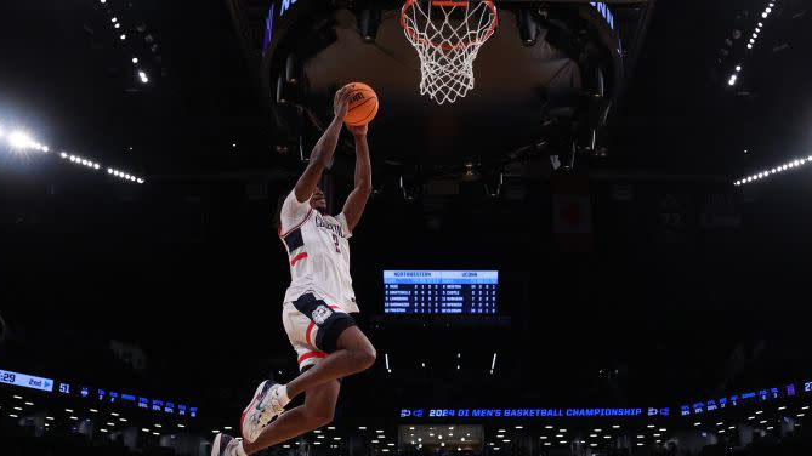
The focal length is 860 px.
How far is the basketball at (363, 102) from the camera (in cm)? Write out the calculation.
Edges: (361, 82), (361, 127)
Physical span ~ 33.3 cm
Apparent span = 127 - 82 = 45 px
Distance from the camera = focal length * physical span / apparent span = 860 * 33.3 / 45 = 636.4 cm
